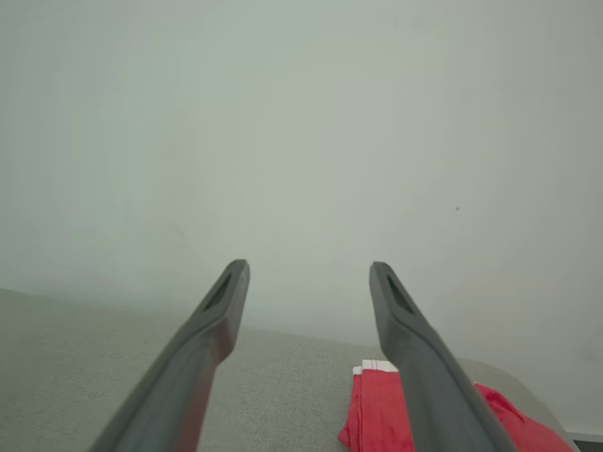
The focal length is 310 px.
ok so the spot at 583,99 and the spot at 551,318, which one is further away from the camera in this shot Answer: spot at 551,318
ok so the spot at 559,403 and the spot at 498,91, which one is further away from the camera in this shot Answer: spot at 559,403
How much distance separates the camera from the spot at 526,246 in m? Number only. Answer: 0.562
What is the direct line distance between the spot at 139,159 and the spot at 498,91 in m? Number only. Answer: 0.675
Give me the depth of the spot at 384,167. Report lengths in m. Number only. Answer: 0.566
